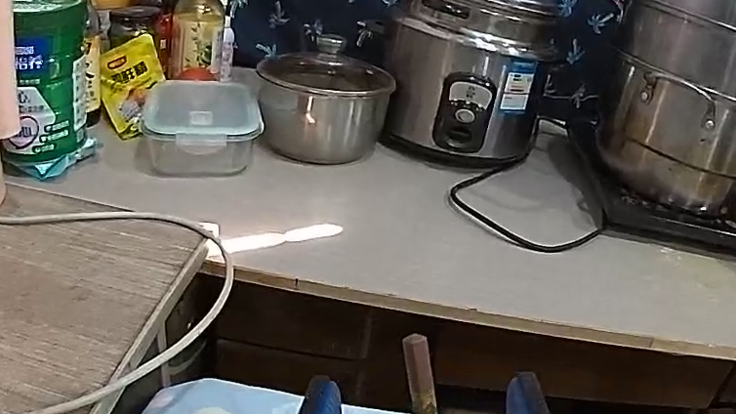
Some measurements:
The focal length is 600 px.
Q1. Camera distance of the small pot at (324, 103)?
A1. 29.2 inches

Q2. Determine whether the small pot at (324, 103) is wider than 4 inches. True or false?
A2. True

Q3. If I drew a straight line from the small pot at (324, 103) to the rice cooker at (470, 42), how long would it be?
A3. 8.2 inches

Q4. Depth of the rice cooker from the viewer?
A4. 29.9 inches

